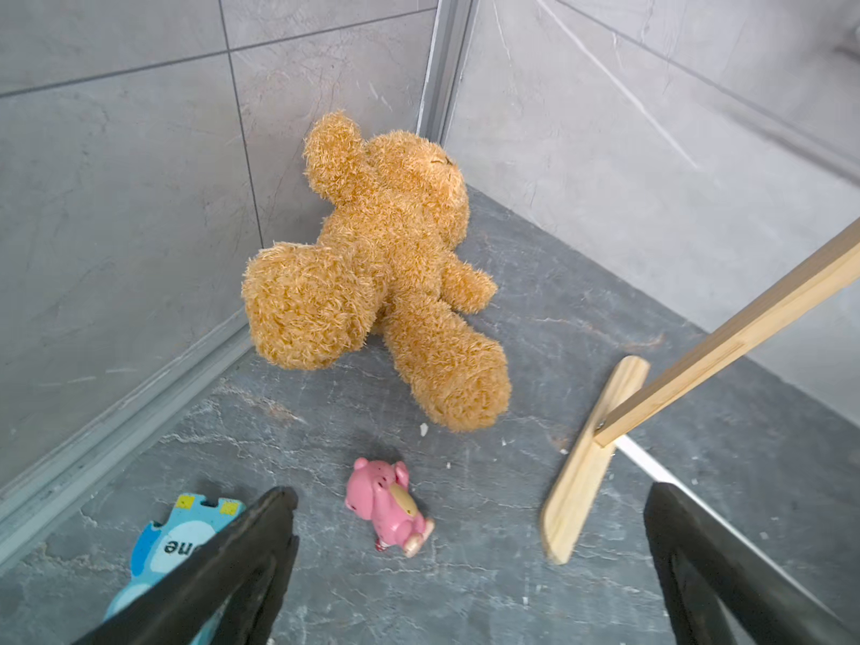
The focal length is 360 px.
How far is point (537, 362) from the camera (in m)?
0.382
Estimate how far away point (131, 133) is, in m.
0.206
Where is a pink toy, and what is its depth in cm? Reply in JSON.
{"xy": [378, 498], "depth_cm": 23.3}
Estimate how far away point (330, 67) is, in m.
0.313
